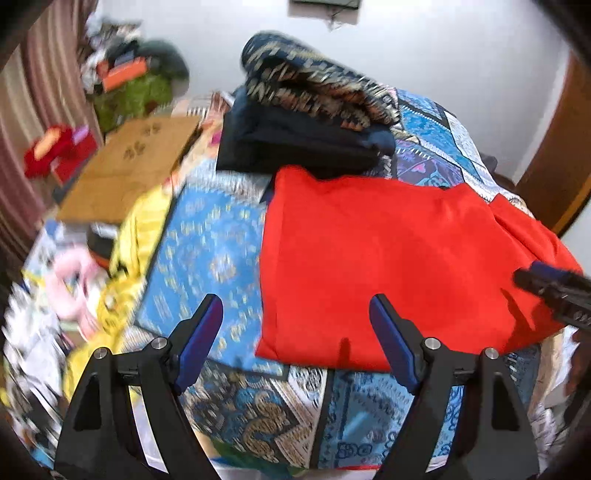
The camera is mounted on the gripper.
Which has the lower depth value, the patterned bedspread at 207,251 or pixel 130,372?

pixel 130,372

Do you see a large red garment anywhere? Answer yes or no.

yes

